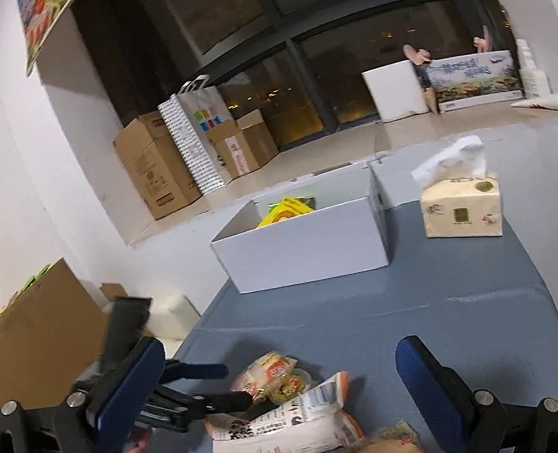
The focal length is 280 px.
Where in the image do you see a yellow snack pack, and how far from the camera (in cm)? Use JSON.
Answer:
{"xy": [287, 208], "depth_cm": 52.3}

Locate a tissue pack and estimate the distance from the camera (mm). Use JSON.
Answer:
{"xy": [462, 210], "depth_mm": 351}

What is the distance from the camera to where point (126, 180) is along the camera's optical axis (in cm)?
100.5

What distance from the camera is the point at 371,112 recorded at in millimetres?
978

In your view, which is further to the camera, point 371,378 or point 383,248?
point 383,248

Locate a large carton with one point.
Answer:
(23, 335)

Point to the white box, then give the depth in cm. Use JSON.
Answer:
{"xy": [305, 244], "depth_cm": 42.9}

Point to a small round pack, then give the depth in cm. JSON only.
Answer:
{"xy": [271, 371], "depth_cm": 25.5}

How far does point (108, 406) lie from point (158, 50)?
1.68 meters

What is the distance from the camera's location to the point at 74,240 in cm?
110.2

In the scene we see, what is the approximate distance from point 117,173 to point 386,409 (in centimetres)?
113.8

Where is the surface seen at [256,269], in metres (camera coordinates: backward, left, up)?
(-0.484, 0.040, -0.075)

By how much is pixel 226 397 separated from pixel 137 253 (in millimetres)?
896

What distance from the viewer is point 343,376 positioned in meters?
0.22

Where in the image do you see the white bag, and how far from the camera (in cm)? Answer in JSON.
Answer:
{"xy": [282, 433], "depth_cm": 18.8}

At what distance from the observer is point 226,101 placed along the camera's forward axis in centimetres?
114.5

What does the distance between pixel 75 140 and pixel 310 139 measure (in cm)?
92.9

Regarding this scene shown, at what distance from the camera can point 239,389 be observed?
0.876 ft

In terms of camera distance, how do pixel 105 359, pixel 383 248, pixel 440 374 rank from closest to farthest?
1. pixel 440 374
2. pixel 105 359
3. pixel 383 248

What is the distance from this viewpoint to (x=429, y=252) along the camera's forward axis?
1.268 feet

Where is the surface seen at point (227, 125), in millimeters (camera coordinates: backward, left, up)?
(-928, 178, 358)

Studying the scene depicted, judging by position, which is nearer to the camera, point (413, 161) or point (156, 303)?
point (413, 161)

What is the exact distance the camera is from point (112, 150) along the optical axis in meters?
0.97
